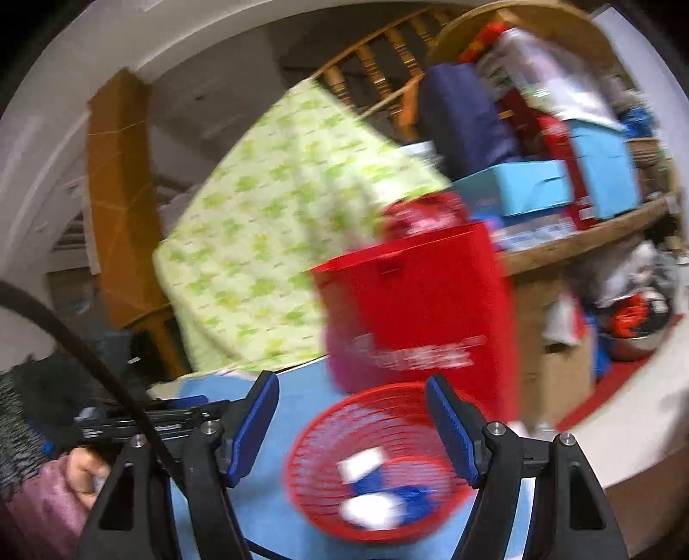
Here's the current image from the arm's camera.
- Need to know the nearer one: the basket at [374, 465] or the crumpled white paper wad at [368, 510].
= crumpled white paper wad
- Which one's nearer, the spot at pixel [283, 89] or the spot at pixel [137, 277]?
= spot at pixel [137, 277]
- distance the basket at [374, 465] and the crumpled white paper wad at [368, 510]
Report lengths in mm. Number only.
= 66
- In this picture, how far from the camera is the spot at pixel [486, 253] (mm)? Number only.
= 280
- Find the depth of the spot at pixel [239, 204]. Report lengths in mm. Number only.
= 1197
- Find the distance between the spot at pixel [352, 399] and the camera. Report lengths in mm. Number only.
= 374
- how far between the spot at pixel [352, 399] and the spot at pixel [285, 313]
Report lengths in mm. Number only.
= 884
